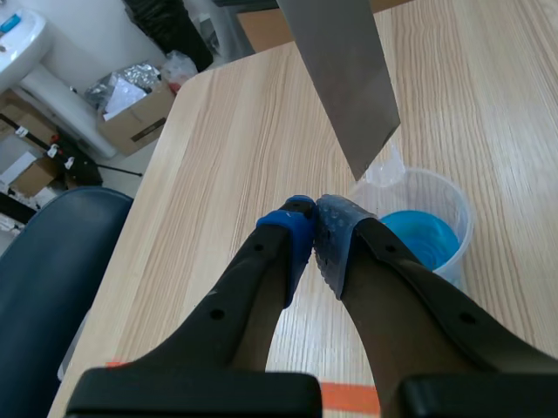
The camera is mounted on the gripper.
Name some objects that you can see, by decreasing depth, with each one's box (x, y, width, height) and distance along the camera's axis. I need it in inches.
1. clear plastic bag: [161, 51, 37, 41]; 79.7 in
2. black trash bag: [123, 0, 90, 72]; 79.4 in
3. clear plastic bag: [85, 62, 75, 48]; 78.0 in
4. cardboard box: [97, 82, 78, 73]; 77.8 in
5. cardboard box: [0, 91, 57, 61]; 73.8 in
6. white pedestal sink: [0, 9, 116, 149]; 68.1 in
7. cardboard box: [237, 0, 174, 52]; 31.9 in
8. dark blue chair: [0, 187, 133, 231]; 19.0 in
9. orange tape strip: [320, 382, 60, 33]; 10.7 in
10. clear plastic cup: [351, 168, 123, 123]; 10.3 in

